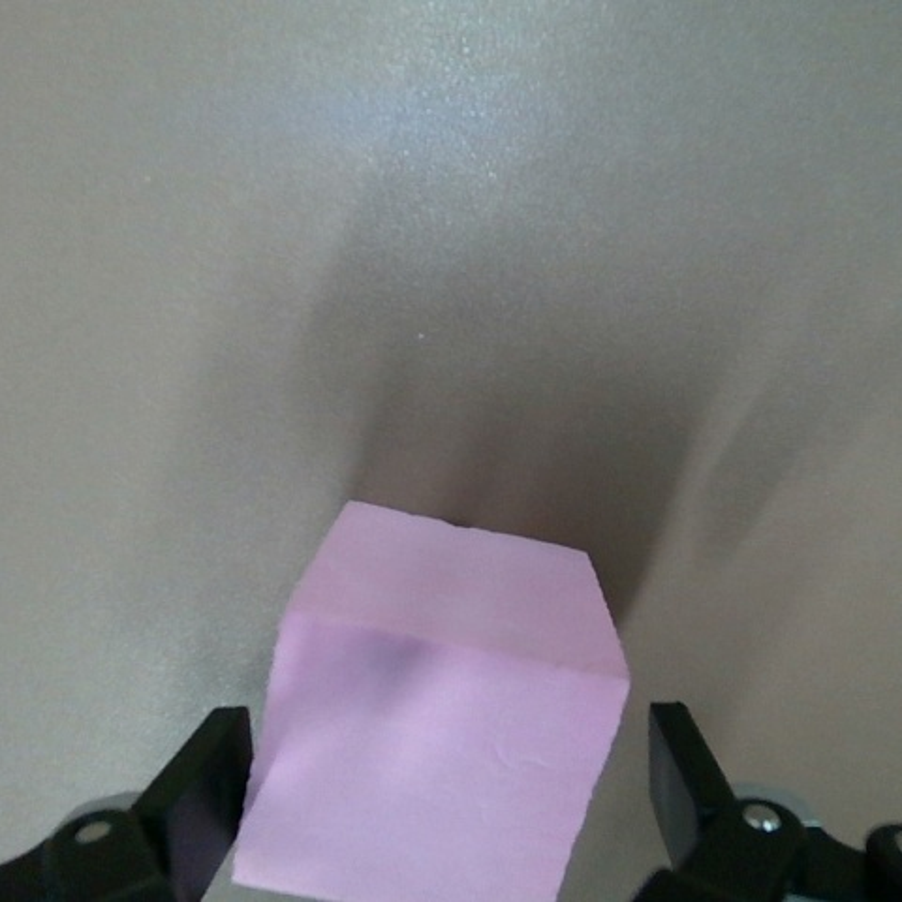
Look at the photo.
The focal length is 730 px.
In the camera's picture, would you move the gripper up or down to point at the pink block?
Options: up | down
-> up
